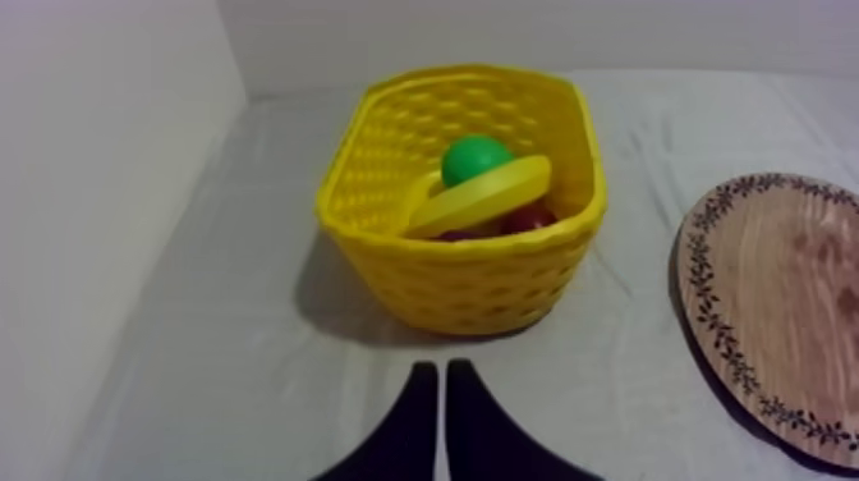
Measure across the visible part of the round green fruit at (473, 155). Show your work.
True span ≈ 5.8 cm
Edges: (441, 170), (502, 142)
Apparent span = √((502 - 441)² + (170 - 142)²) = 67 px
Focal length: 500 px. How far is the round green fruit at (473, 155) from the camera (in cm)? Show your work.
Depth = focal length · true span / apparent span = 500 · 5.8 / 67 = 43.3 cm
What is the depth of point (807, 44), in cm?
52.4
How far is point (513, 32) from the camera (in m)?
0.594
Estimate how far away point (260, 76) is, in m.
0.656
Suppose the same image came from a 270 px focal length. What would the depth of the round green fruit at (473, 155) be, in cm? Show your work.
Depth = focal length · true span / apparent span = 270 · 5.8 / 67 = 23.4 cm
